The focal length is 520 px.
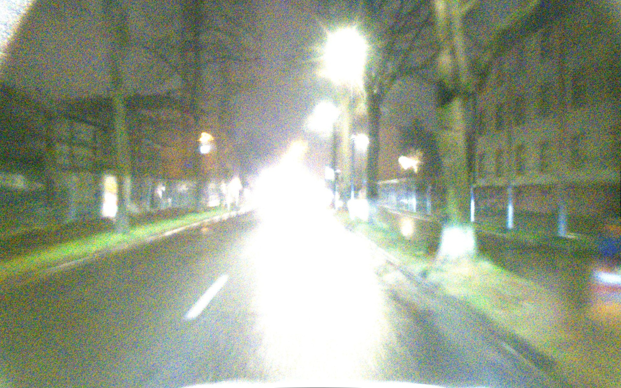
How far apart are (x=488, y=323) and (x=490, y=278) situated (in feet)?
6.85

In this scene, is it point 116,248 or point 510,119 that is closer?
point 116,248

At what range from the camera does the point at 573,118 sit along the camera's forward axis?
29019mm

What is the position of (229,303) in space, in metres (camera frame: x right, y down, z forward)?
(-1.18, 1.46, 7.13)

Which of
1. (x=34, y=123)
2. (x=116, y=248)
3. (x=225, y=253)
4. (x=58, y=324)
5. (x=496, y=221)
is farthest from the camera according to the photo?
(x=34, y=123)

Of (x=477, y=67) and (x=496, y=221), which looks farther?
(x=496, y=221)

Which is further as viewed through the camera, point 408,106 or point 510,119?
point 510,119

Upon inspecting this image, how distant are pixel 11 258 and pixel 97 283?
2.86m

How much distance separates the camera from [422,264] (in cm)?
979

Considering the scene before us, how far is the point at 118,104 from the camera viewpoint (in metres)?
15.9

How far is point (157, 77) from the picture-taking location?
1194 inches

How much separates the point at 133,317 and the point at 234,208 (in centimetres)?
3788

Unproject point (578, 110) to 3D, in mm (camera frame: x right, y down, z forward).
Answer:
(14343, -4177, 28471)

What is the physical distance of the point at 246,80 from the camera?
96.4 feet

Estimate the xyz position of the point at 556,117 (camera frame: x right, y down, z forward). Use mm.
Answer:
(14237, -4121, 30865)

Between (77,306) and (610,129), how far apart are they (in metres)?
26.1

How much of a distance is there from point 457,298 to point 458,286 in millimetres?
381

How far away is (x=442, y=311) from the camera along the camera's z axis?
701 cm

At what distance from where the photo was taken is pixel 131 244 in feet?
49.9

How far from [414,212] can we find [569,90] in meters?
10.9

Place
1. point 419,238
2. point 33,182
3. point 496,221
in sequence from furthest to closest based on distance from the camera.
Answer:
1. point 33,182
2. point 496,221
3. point 419,238

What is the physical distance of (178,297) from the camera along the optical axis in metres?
7.60

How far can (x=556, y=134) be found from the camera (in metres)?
30.9
